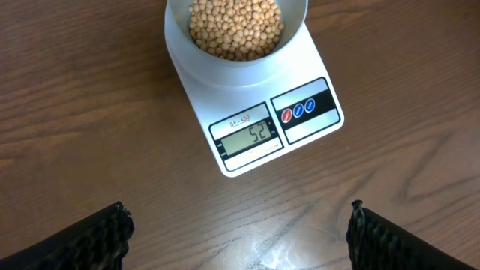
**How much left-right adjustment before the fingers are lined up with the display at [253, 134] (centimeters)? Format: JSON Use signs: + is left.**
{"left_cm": -1.3}

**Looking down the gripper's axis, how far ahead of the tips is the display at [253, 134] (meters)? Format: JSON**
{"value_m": 0.166}

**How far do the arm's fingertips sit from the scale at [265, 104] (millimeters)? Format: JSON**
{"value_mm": 183}

